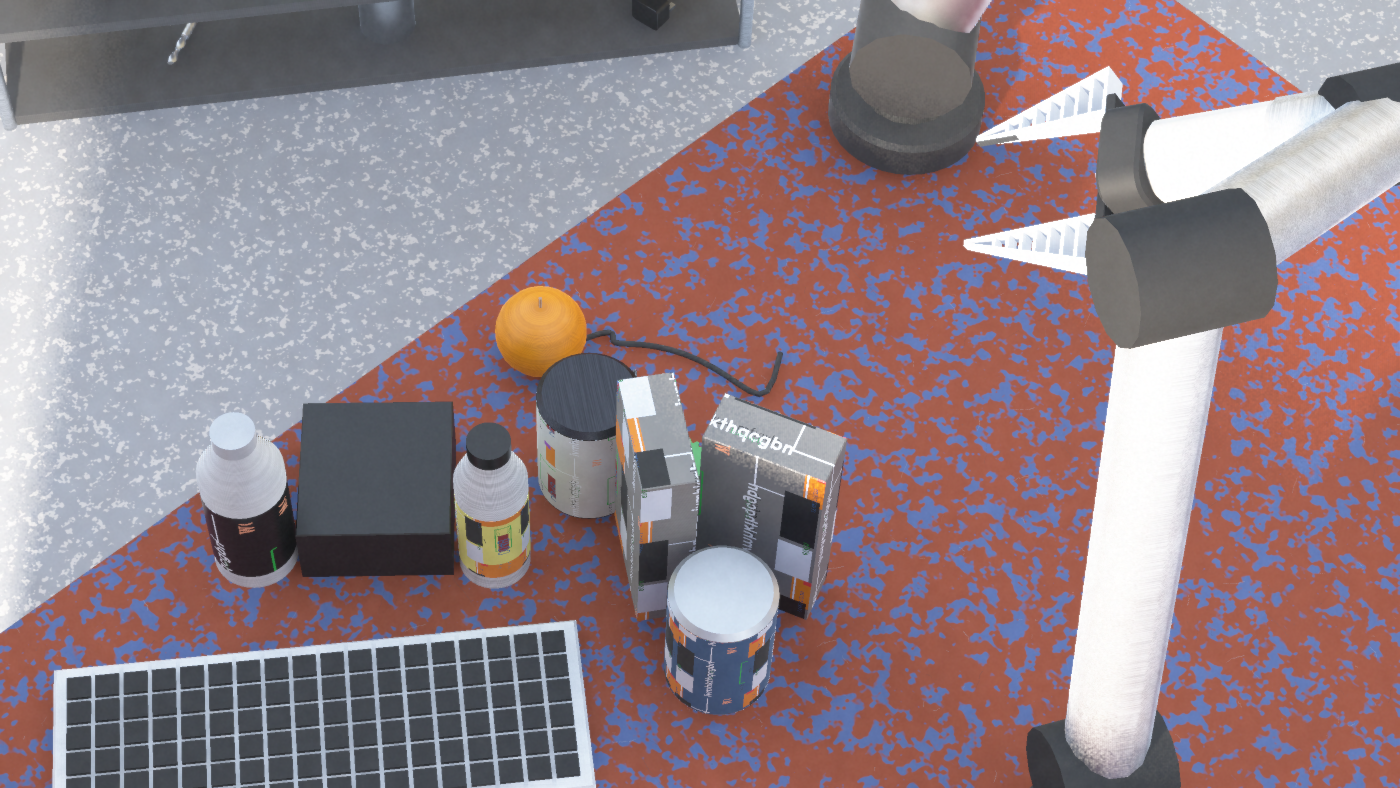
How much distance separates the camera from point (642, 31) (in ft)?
10.040

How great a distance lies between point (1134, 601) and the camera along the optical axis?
1454 mm

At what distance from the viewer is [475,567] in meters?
1.799

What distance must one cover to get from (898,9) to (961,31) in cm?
5.1

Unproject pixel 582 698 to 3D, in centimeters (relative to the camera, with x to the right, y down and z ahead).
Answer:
(-8.0, 20.8, 175.5)

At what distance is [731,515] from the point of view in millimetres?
1743

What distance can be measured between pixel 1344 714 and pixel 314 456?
2.431 feet

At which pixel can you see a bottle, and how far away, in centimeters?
(492, 509), 173.1 centimeters

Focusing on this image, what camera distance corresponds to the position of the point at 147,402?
9.024ft

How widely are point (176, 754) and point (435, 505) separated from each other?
0.243 metres

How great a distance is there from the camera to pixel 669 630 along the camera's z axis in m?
1.716

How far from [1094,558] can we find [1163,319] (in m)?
0.219

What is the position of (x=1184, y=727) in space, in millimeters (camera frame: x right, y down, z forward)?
(335, 230, 1775)

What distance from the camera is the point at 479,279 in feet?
9.384

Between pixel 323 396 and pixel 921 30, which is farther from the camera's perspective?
pixel 323 396

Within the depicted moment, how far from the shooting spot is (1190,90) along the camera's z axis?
210.9 centimetres

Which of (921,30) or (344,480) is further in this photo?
(921,30)

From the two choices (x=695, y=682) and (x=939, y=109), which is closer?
(x=695, y=682)
